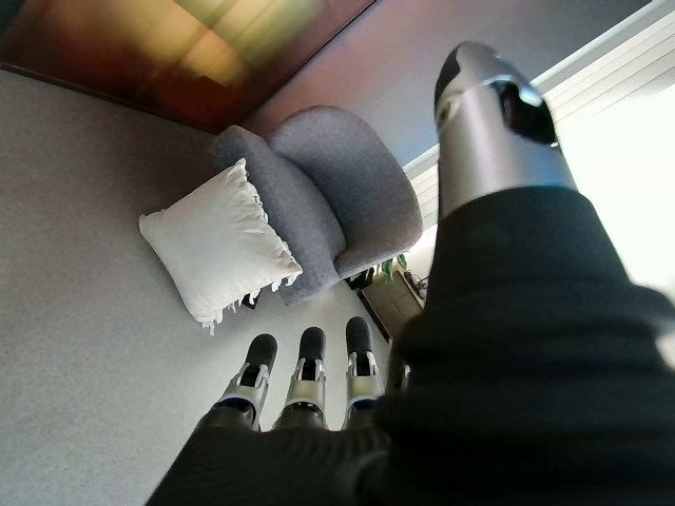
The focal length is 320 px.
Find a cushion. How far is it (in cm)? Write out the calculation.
Location: (214, 241)
Edges: (191, 193), (248, 293)
Span in the image = √((248 − 191)² + (293 − 193)²) = 115 px
Actual span ≈ 34.8 cm
Distance = focal length × actual span ÷ span in the image = 320 × 34.8 ÷ 115 = 96.8 cm
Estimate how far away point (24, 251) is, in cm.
72.6
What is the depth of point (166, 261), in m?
0.992
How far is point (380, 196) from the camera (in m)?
1.521
